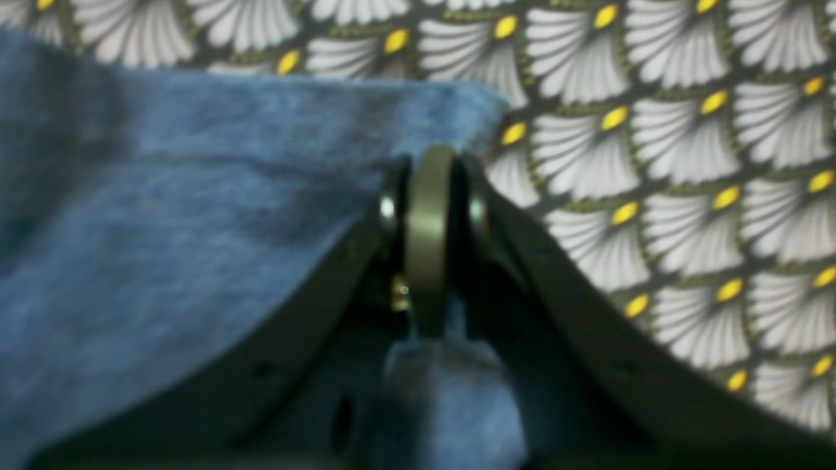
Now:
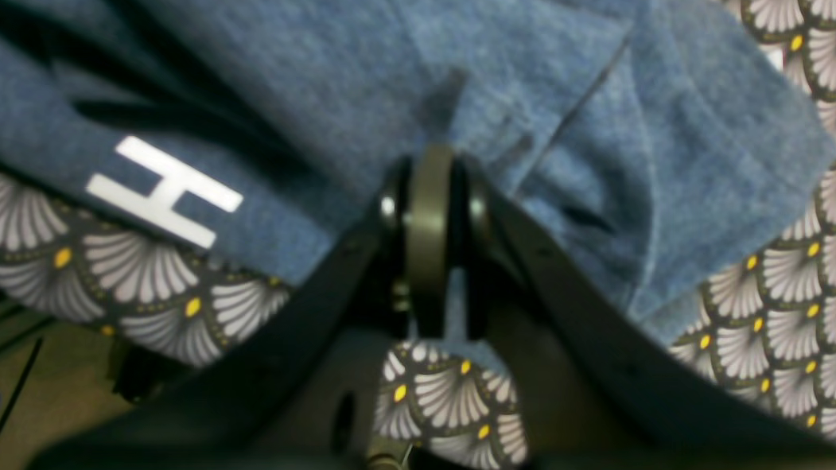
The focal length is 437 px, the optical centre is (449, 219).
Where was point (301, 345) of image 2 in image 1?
on the gripper
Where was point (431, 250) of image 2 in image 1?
moved
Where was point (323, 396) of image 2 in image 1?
on the gripper
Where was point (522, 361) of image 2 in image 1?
on the gripper
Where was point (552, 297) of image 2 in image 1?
on the gripper
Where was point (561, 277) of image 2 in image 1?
on the gripper
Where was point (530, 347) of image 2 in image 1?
on the gripper
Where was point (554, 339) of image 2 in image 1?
on the gripper
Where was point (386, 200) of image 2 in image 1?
on the gripper
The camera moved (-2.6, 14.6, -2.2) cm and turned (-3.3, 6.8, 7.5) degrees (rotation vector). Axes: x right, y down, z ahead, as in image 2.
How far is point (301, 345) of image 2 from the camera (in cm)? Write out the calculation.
Same point in image 1: it moves with the camera, so can't triangulate
Depth by eye ≈ 6.1 cm
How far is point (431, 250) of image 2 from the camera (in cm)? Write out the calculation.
Same point in image 1: it moved, so can't triangulate
Depth by eye ≈ 8.9 cm
